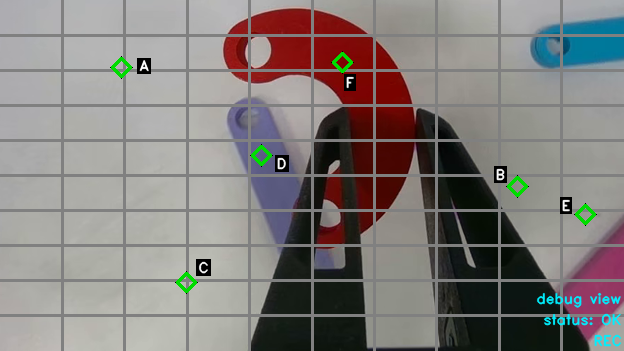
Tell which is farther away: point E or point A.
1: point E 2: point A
2
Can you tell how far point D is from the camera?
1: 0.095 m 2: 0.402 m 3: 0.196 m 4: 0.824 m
3
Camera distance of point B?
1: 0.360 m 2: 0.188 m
2
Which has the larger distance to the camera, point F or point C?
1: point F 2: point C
2
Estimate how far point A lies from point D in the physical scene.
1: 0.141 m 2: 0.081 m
2
